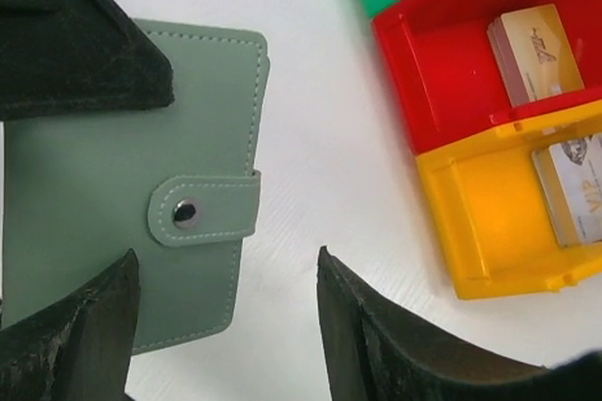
To get the tan-gold card at (536, 49) onto the silver card at (585, 190), is the required image direction down or up?
Answer:
down
Along the image's horizontal axis, which side of the silver card at (585, 190) do the jaws fall on?
Answer:
left
what sideways direction should the tan-gold card at (536, 49) move in to be centred in the image horizontally?
Answer:
left
